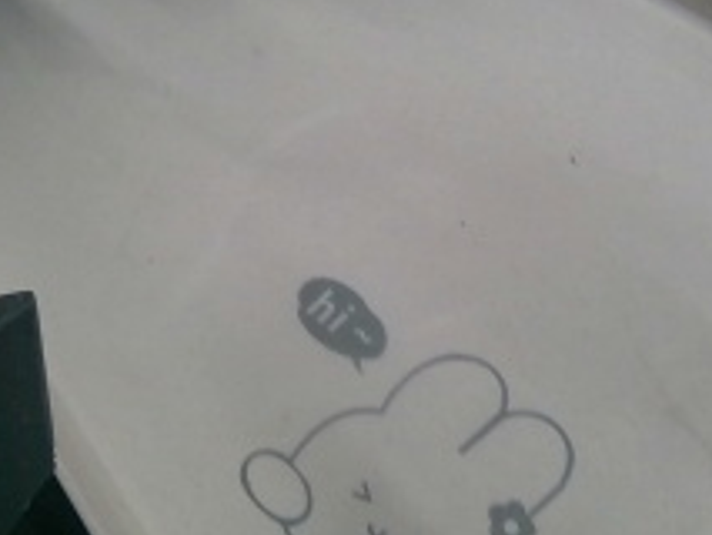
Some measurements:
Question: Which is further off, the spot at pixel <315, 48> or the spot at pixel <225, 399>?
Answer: the spot at pixel <315, 48>

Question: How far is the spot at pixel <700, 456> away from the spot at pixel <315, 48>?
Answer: 0.190 m

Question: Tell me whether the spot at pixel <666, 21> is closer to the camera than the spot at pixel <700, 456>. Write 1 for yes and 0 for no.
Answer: 0

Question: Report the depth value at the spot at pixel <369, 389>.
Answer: 0.199 m

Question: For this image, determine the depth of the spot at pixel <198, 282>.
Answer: 0.222 m

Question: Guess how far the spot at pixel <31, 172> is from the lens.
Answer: 0.251 m

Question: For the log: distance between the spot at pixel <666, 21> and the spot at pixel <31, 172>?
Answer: 0.235 m

